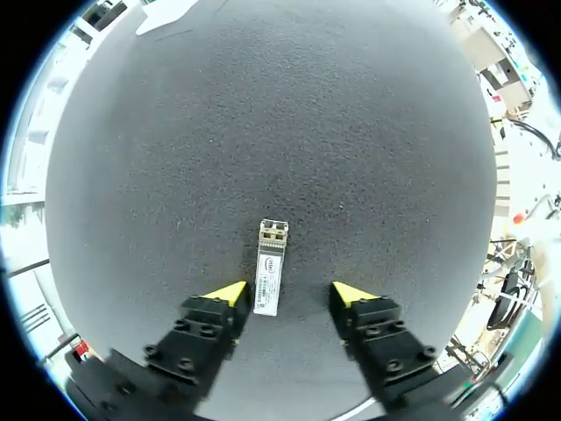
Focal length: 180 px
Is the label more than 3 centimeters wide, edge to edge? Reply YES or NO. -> NO
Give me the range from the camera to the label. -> 9.1 centimeters
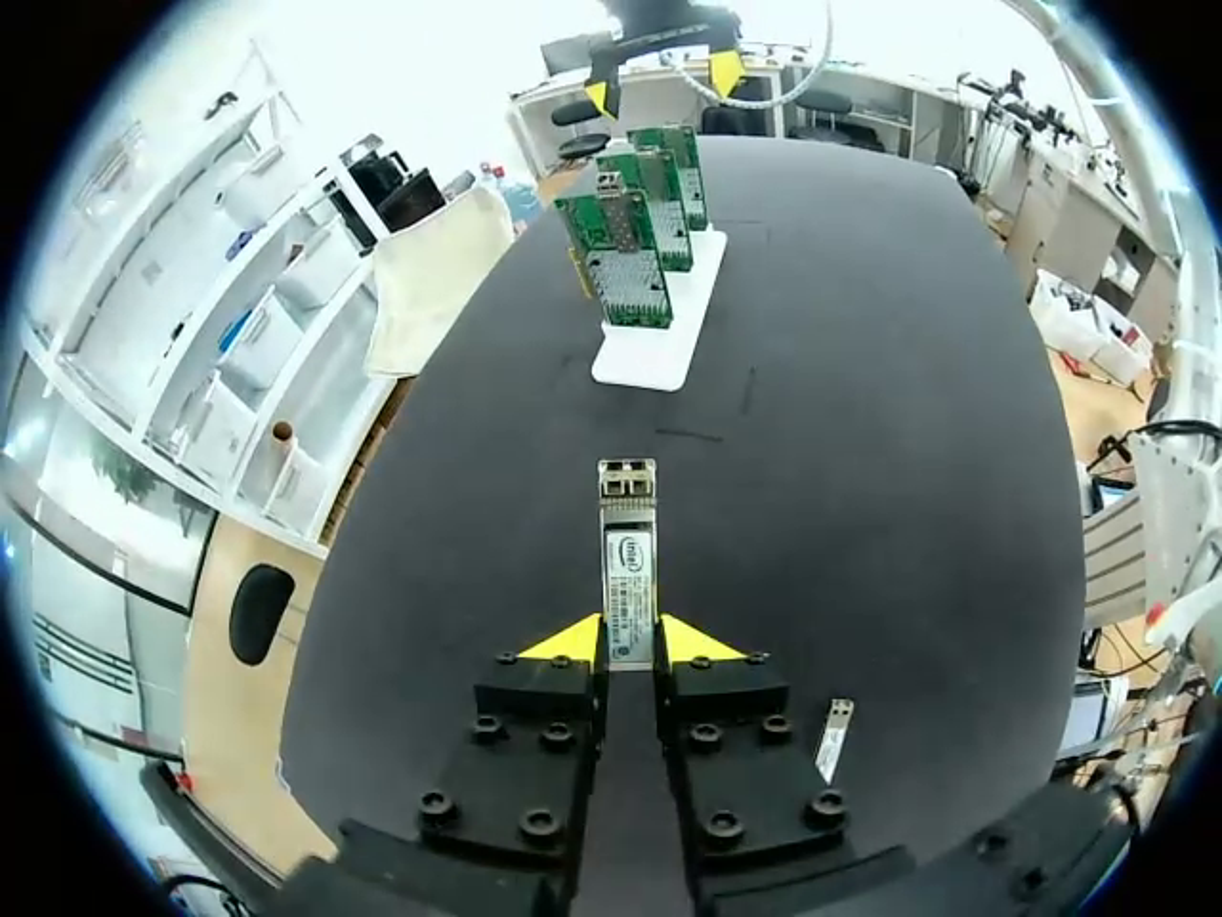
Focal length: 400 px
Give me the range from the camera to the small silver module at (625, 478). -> 10.7 centimeters
